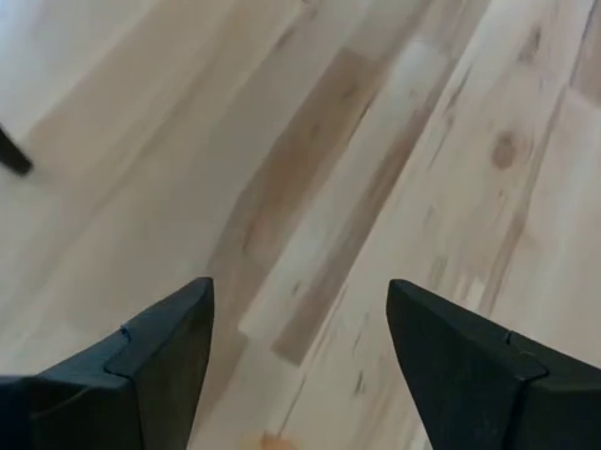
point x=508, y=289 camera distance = 29.5 centimeters
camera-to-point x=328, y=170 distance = 28.9 centimeters
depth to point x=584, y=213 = 33.1 centimeters
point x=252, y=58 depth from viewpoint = 30.2 centimeters
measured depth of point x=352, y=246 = 27.6 centimeters
